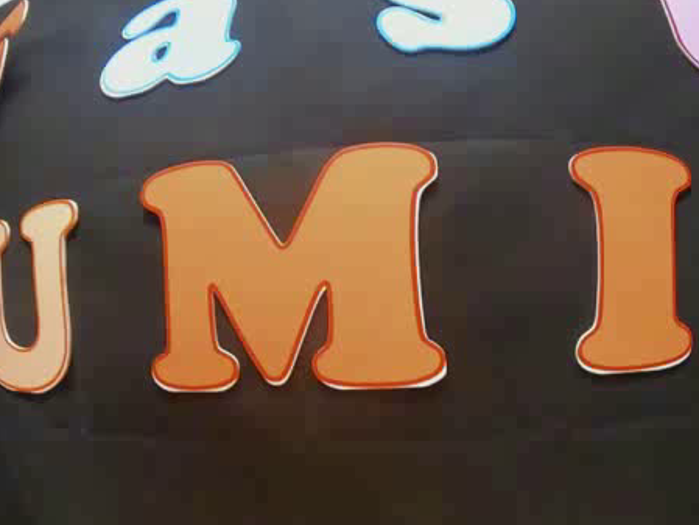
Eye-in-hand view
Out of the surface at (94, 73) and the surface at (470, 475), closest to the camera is the surface at (470, 475).
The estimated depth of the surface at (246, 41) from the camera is 63.0 centimeters.
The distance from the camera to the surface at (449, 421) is 53.0 centimeters.
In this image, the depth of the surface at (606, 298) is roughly 51.7 centimeters.
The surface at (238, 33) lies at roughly 63.5 centimeters from the camera.
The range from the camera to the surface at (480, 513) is 52.1 centimeters.
